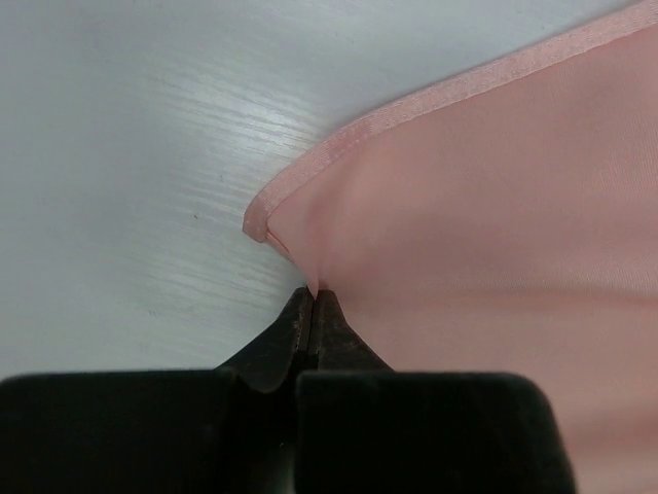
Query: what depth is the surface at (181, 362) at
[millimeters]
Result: approx. 159 millimeters
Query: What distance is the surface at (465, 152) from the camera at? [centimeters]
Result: approx. 13.0 centimeters
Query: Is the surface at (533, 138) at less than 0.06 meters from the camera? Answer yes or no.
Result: no
